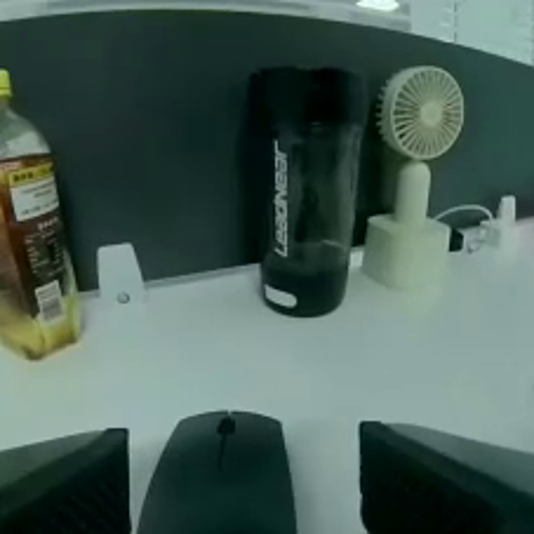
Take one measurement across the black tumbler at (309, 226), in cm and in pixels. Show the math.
Physical span ≈ 18.7 cm
Edges: (309, 71), (309, 316)
Apparent span = 316 − 71 = 245 px
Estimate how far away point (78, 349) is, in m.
0.256
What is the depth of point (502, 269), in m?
0.364
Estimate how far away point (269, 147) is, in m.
0.248
